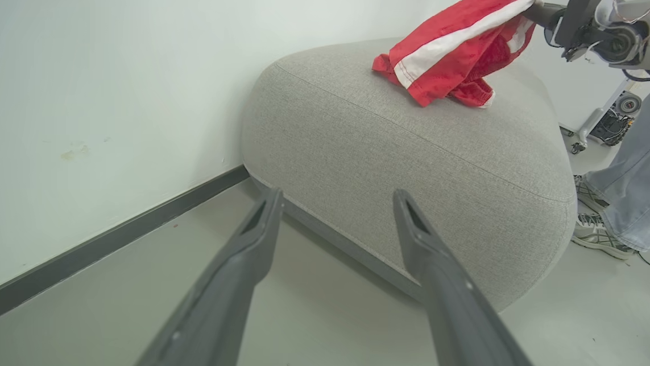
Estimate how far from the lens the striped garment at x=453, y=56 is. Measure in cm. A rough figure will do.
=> The z-distance from the camera to the striped garment at x=453, y=56 is 37 cm.
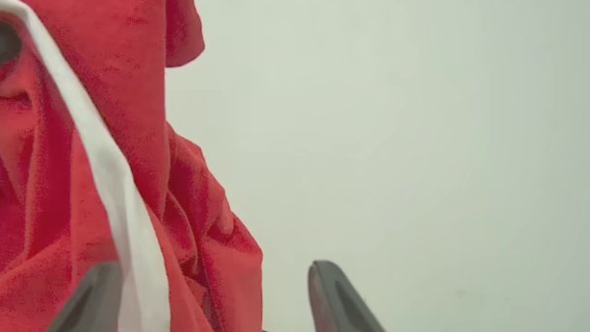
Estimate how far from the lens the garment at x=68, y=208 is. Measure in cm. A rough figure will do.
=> The z-distance from the camera to the garment at x=68, y=208 is 14 cm.
